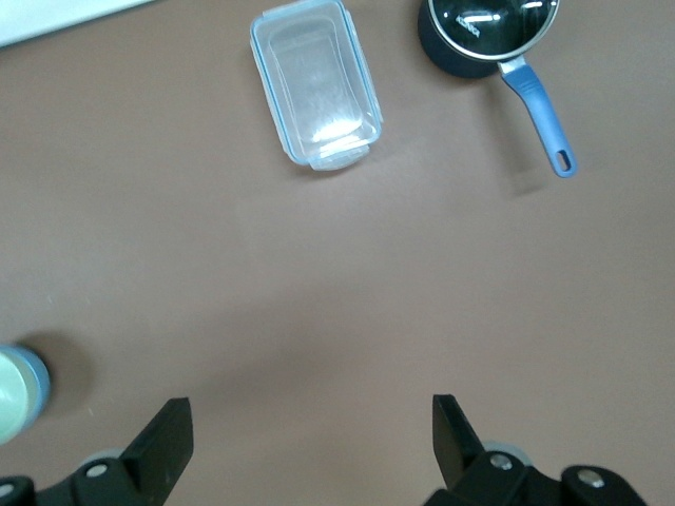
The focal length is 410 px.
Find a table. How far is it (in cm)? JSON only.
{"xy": [312, 439], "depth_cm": 64.9}
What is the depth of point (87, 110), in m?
0.601
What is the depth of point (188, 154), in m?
0.609
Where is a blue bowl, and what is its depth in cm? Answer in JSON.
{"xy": [40, 375], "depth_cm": 59.1}
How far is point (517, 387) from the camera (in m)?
0.647
